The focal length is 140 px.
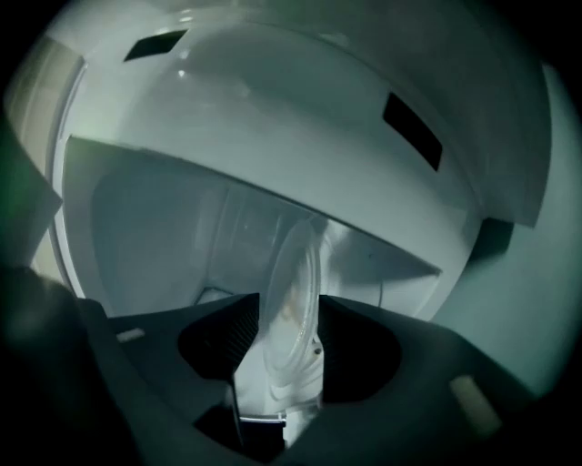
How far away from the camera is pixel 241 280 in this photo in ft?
1.069

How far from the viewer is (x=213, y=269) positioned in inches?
12.35

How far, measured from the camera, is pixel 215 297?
30.8 centimetres

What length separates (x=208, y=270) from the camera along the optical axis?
31.3 cm

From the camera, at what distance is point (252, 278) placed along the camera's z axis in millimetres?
325

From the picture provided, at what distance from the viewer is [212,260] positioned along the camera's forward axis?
308 millimetres

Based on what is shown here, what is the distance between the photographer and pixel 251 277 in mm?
324

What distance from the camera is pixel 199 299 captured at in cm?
28.7
